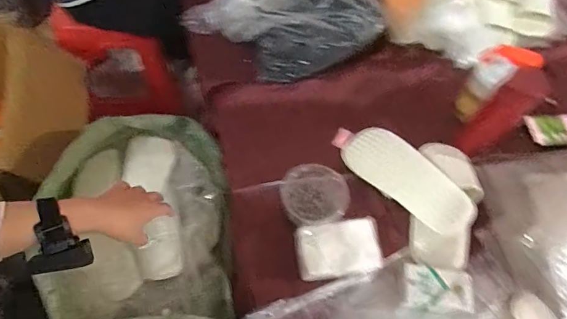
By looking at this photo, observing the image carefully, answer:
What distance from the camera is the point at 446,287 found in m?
0.69

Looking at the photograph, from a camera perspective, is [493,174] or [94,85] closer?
[493,174]

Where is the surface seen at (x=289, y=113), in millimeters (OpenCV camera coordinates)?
(13, -103, 938)

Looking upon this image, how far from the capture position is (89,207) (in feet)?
1.60

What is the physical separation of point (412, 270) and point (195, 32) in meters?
0.68

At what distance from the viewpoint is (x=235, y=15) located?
0.92 metres

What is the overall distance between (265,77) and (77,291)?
1.815 ft

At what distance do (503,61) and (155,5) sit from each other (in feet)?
2.73

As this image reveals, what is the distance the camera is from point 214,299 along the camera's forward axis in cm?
75.1

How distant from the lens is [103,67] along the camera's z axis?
5.070 ft

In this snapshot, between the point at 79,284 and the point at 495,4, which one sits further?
the point at 495,4

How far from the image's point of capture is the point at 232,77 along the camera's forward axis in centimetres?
92.0

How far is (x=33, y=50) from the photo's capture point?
1.00 m

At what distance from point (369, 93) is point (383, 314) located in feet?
1.52

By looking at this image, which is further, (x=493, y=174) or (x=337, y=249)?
(x=493, y=174)

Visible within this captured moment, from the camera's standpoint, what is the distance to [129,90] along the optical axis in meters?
1.60

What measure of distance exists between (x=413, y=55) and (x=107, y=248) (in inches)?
32.04

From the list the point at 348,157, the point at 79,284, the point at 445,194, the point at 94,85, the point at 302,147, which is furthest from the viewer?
the point at 94,85

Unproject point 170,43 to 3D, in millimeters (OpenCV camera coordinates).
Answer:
(-328, -336, 1198)

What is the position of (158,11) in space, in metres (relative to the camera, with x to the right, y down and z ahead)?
(-0.335, -0.395, 1.102)

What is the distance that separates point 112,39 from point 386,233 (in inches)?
35.77

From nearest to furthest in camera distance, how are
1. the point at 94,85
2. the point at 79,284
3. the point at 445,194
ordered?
the point at 79,284, the point at 445,194, the point at 94,85

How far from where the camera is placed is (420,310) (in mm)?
701
